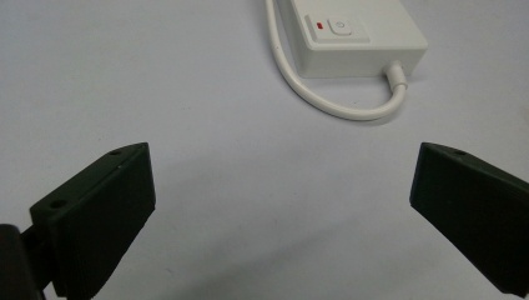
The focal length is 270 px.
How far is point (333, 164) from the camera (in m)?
0.15
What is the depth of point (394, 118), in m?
0.18
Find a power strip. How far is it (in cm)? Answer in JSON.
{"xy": [349, 35], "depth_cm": 17.5}
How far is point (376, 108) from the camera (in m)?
0.17
